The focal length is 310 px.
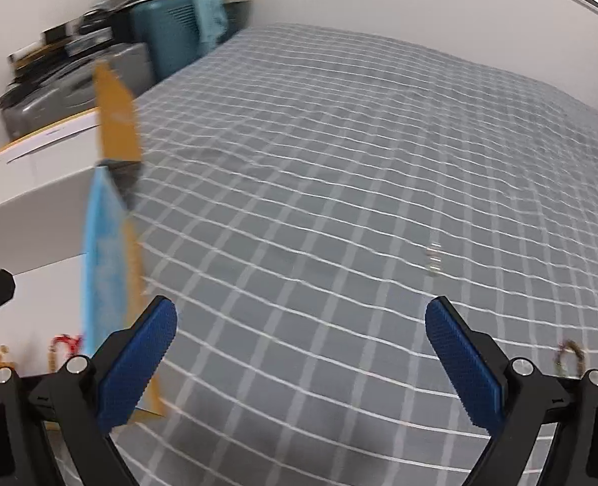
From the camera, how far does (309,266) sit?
0.351m

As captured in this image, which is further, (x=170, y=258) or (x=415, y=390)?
(x=170, y=258)

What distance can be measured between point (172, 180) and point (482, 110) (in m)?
0.759

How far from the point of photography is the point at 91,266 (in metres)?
0.198

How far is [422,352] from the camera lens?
0.281 metres

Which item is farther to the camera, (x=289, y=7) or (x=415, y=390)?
(x=289, y=7)

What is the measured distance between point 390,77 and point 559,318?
0.720m

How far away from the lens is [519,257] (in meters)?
0.362

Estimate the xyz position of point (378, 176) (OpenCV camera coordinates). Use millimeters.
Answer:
(127, -104, 473)

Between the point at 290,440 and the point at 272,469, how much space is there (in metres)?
0.032

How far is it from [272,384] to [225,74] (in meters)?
0.795

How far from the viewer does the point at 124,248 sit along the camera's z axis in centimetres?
28.9

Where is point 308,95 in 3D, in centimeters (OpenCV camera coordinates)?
(2.1, -34.6, 67.3)

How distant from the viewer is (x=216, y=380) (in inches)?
10.29

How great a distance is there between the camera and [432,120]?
61.7cm

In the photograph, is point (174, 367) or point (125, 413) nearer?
point (125, 413)

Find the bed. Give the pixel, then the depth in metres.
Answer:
(372,168), 0.488 metres

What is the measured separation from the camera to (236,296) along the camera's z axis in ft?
1.060
